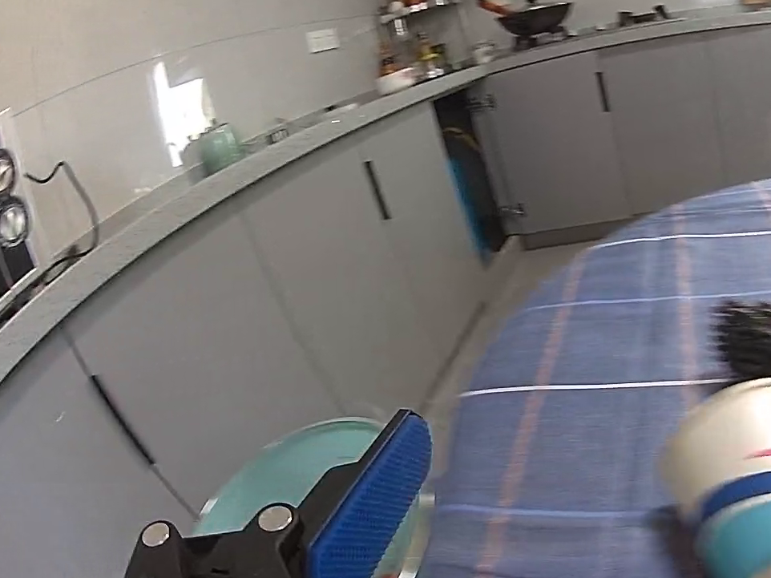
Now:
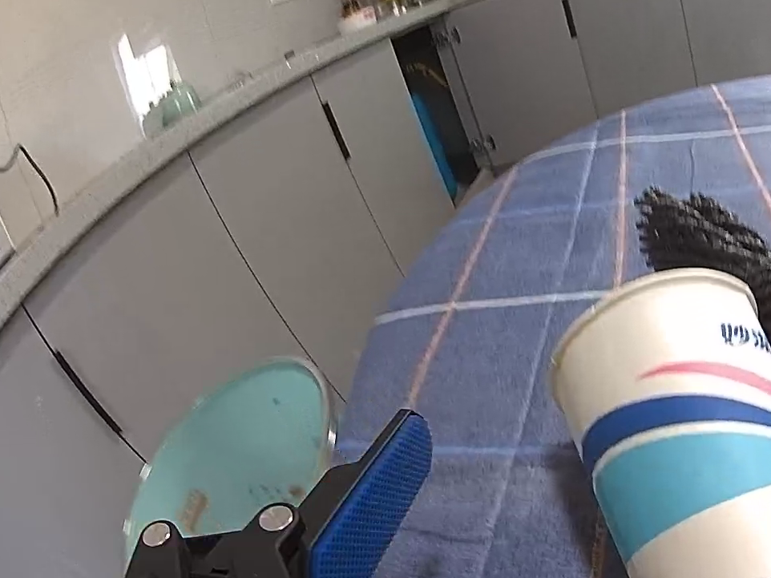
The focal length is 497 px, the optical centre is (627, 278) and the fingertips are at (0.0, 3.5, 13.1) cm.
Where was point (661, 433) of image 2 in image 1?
[756, 501]
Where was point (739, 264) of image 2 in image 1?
out of view
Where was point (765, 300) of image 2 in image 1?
out of view
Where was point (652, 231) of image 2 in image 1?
[728, 333]
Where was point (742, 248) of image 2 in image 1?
out of view
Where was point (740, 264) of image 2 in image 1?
out of view
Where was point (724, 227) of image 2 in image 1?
out of view
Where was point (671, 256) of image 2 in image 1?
[742, 355]
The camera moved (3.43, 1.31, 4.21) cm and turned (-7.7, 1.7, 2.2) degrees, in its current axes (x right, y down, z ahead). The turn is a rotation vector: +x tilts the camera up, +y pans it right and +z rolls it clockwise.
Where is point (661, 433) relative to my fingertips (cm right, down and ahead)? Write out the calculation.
Same point in image 1: (756, 501)
Lens distortion: too large to triangulate
Depth by eye ≈ 10.5 cm
Right of the camera = (x - centre x) * depth / focal length = (661 - 627) * 10.5 / 497 = 0.7 cm
Down from the camera = (y - centre y) * depth / focal length = (433 - 278) * 10.5 / 497 = 3.3 cm
Offset = (right, down, depth) - fingertips = (0.7, 3.3, 10.5) - (0.0, 3.5, 13.1) = (0.7, -0.2, -2.6) cm
Between the fingers? yes
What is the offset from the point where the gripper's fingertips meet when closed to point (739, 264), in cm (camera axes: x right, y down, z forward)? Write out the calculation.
Same point in image 1: out of view, so can't triangulate
Depth by eye ≈ 18.5 cm
Right of the camera = (x - centre x) * depth / focal length = (739 - 627) * 18.5 / 497 = 4.2 cm
Down from the camera = (y - centre y) * depth / focal length = (264 - 278) * 18.5 / 497 = -0.5 cm
Offset = (right, down, depth) - fingertips = (4.2, -0.5, 18.5) - (0.0, 3.5, 13.1) = (4.2, -4.0, 5.4) cm
Between the fingers? no
